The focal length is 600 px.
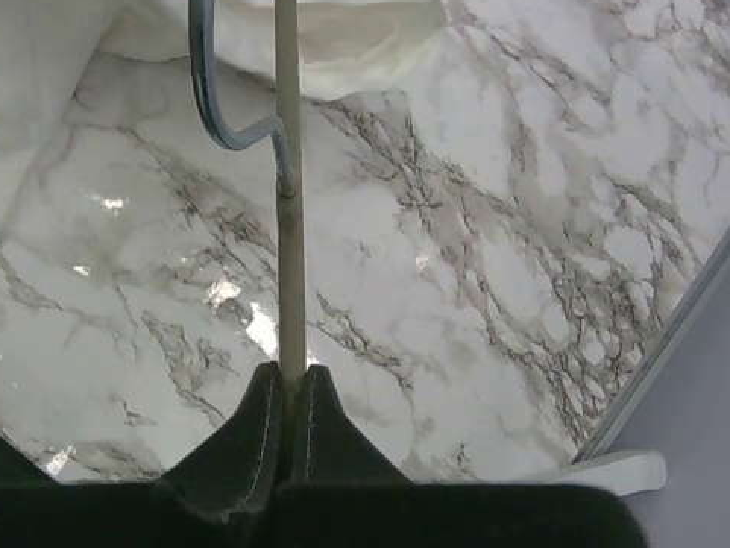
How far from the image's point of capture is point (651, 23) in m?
0.575

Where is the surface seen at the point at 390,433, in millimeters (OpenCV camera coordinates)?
(19, 119, 444)

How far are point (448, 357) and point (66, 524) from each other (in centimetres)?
44.6

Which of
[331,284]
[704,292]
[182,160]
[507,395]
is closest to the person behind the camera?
[182,160]

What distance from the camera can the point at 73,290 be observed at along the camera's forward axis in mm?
374

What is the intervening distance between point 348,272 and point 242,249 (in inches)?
3.16

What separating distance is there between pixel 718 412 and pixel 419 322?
0.272 m

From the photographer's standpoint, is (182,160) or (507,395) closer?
(182,160)

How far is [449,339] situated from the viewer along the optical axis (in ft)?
1.536

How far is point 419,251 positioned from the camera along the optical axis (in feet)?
1.529

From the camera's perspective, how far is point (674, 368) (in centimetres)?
55.7

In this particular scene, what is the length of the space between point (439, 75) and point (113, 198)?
0.270 m

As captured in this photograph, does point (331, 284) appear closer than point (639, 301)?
Yes

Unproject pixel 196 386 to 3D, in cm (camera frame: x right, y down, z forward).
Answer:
(-11.5, 7.6, 39.6)

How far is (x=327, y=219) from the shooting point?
441 mm

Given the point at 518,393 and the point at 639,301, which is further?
the point at 639,301

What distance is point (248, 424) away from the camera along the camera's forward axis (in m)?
0.099

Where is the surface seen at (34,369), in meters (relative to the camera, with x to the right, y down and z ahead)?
(-0.210, 0.061, 0.360)

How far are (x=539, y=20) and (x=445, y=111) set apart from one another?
0.426ft

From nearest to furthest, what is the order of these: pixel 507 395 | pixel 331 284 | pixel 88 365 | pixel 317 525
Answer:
1. pixel 317 525
2. pixel 88 365
3. pixel 331 284
4. pixel 507 395

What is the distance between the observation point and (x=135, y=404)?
38.1 cm

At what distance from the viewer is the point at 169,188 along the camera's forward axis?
1.319 ft

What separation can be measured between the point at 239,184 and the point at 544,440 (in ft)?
1.038
